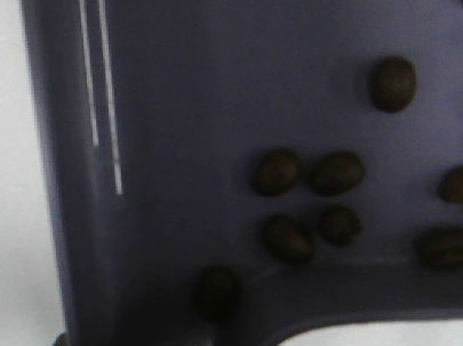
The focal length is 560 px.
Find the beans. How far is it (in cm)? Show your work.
Position in the image: (316, 179)
Opposite edges: (310, 184), (362, 162)
Apparent span = sqrt((362 - 310)^2 + (184 - 162)^2) = 56 px
Actual span ≈ 1.1 cm
Depth = focal length * actual span / apparent span = 560 * 1.1 / 56 = 11.0 cm
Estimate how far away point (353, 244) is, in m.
0.123
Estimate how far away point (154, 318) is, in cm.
12.8
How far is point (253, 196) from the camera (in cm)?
12.2
